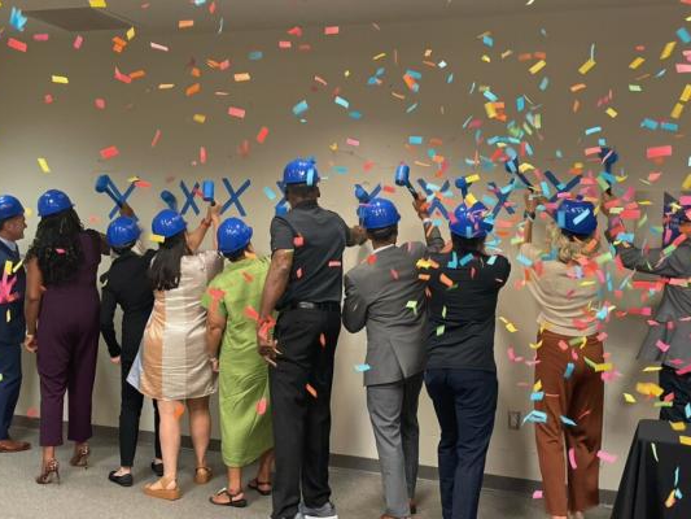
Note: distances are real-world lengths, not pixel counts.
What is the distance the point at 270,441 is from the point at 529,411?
4.93 feet

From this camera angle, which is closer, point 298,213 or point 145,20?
point 298,213

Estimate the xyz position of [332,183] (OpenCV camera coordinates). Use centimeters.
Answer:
(-8, -48, 495)

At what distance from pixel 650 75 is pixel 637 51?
0.50 feet

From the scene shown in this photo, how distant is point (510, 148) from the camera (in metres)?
4.53

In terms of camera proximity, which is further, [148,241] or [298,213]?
[148,241]

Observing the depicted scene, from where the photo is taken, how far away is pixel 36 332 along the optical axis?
4.81m

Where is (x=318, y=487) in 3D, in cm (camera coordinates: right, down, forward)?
(-14, 119, 411)

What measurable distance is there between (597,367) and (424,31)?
2192 millimetres

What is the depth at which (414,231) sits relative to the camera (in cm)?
476

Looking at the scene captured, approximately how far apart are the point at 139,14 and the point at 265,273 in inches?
70.2

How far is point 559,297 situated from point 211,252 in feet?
6.38

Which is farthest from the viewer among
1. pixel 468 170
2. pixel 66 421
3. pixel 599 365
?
pixel 66 421

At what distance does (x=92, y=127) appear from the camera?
18.2 ft

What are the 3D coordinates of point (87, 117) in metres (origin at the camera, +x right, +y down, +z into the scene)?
(-1.84, -1.01, 5.56)

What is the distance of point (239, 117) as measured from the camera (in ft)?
16.9

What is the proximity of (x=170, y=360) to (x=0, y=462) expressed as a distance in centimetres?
152

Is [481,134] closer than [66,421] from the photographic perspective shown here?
Yes

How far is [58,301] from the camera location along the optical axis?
4661mm

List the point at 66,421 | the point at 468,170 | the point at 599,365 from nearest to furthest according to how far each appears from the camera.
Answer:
the point at 599,365 < the point at 468,170 < the point at 66,421

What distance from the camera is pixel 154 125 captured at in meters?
5.37

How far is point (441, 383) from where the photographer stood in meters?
3.77

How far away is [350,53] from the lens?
16.0 ft
